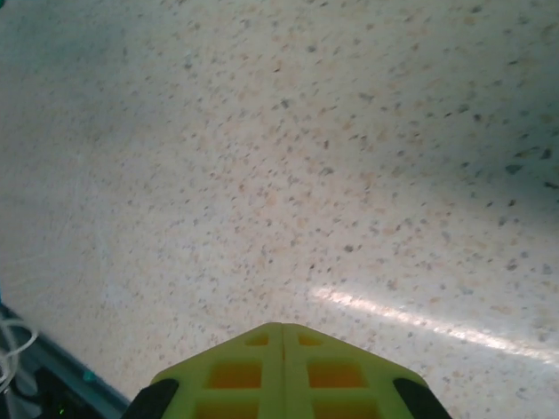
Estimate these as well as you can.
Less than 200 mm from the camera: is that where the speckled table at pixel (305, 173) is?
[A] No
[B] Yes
B
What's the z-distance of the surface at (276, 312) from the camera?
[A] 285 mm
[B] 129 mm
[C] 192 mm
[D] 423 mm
C
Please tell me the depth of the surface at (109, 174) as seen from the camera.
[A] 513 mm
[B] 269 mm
B
